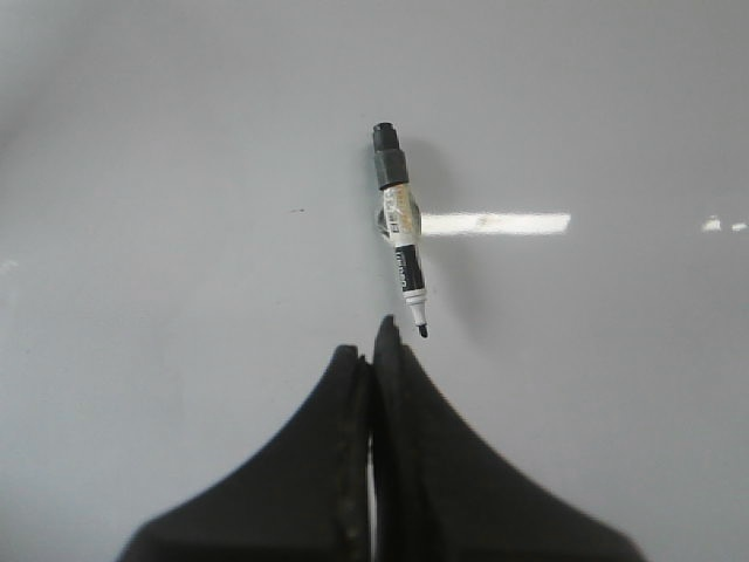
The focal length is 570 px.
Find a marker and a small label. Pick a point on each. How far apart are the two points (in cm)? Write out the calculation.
Marker: at (399, 207), depth: about 36.0 cm
Small label: at (410, 269), depth: about 35.6 cm
Difference across the image: about 3.9 cm
Depth difference = 36.0 - 35.6 = 0.4 cm
Straight-line distance = sqrt(difference across the image^2 + depth difference^2) = sqrt(3.9^2 + 0.4^2) = 3.9 cm
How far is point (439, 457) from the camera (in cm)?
7.6
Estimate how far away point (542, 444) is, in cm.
38.7
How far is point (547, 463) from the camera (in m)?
0.386
